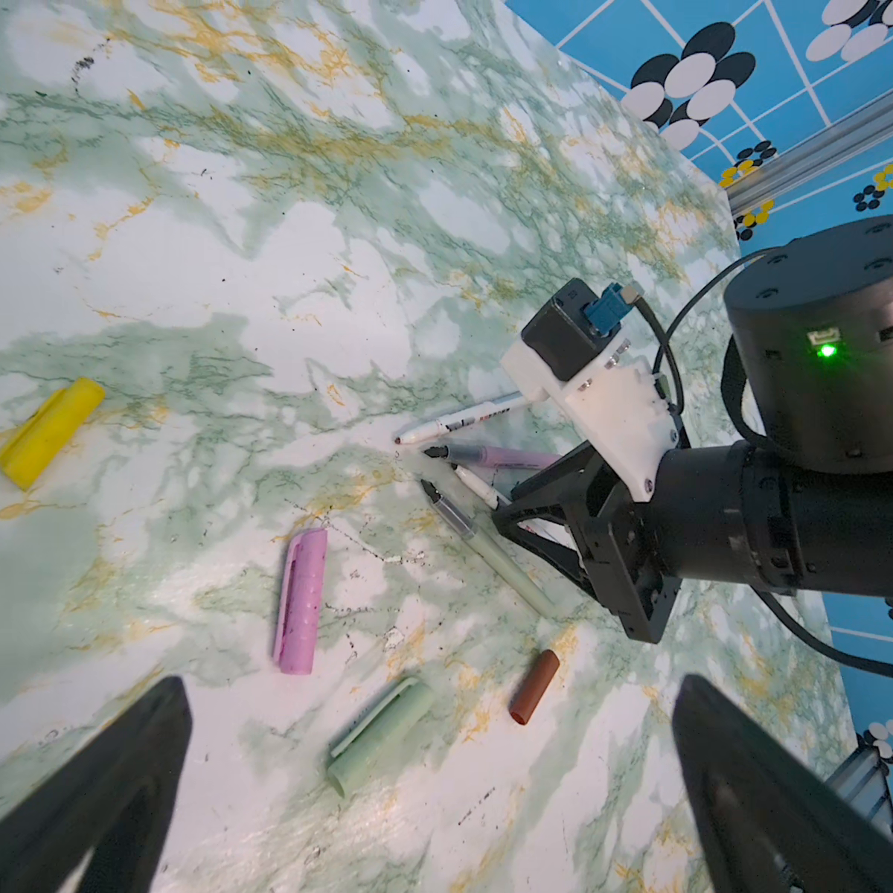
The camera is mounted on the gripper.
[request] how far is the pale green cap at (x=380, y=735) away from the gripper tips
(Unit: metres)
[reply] About 0.156 metres
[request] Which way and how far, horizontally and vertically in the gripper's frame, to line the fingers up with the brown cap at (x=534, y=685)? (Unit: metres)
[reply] 0.066 metres right and 0.171 metres down
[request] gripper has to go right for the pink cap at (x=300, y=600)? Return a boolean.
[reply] False
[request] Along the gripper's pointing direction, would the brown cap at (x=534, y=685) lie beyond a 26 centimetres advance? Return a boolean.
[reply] False
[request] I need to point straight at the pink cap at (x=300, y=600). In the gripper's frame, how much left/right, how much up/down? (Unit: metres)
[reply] 0.053 metres left and 0.076 metres down
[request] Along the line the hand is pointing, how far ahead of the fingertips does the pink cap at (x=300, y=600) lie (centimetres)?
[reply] About 9.9 centimetres
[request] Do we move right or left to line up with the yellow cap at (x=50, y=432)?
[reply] Left
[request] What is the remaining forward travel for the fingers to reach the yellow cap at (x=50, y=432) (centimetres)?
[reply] About 9.5 centimetres
